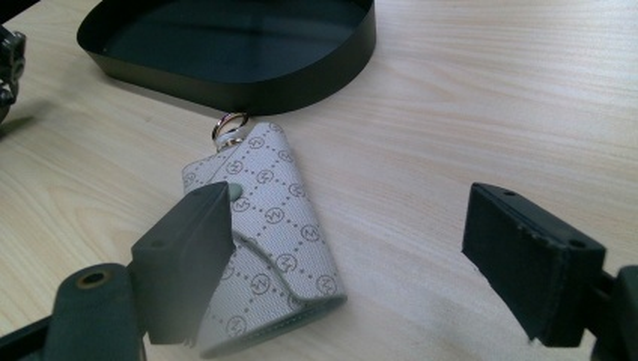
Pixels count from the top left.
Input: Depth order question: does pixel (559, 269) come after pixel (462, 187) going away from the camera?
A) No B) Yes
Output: A
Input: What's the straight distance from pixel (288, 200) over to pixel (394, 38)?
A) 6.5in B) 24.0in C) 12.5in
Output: A
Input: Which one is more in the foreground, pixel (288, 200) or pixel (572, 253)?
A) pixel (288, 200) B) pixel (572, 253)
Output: B
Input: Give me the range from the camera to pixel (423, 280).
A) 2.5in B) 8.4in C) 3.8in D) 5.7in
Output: D
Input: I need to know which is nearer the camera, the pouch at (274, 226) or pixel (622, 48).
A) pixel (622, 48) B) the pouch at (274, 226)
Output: B
